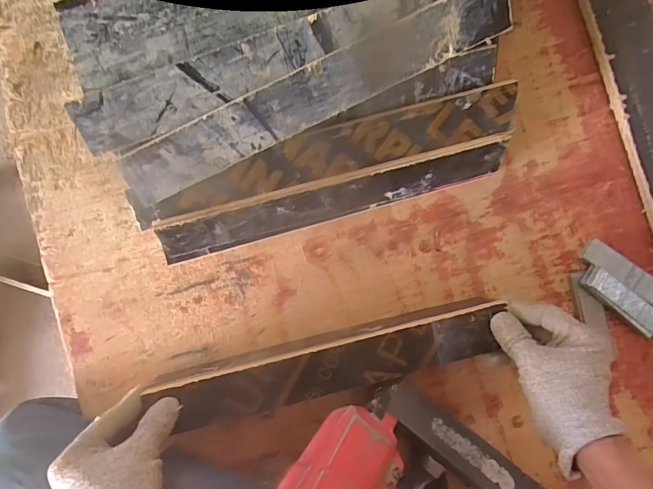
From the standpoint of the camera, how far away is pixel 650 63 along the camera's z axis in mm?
492

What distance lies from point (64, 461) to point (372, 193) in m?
0.366

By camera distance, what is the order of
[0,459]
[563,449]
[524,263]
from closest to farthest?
[563,449]
[0,459]
[524,263]

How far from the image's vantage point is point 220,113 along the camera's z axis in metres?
0.360

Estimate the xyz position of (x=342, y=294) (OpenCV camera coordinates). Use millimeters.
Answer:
(17, 58, 469)

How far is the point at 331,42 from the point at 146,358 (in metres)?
0.376

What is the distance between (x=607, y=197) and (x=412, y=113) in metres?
0.267

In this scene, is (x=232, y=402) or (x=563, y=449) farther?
(x=232, y=402)

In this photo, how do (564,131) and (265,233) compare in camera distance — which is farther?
(564,131)

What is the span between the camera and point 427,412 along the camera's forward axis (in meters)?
0.425

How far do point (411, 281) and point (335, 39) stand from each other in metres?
0.259

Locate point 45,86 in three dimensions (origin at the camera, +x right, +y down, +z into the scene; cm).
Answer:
(-32.3, -18.1, 47.1)

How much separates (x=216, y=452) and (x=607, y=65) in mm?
626

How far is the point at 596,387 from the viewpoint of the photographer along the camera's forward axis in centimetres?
33.9

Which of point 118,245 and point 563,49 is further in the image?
point 563,49

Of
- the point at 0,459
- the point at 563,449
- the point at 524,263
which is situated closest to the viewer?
the point at 563,449

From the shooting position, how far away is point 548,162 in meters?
0.494

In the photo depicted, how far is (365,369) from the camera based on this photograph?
15.96 inches

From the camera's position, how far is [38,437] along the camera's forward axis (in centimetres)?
38.9

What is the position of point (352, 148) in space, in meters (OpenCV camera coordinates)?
(0.024, -0.092, 0.407)

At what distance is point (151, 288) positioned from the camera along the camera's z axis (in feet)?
1.494

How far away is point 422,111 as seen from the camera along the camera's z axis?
16.08 inches

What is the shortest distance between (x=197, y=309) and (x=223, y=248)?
0.252 feet
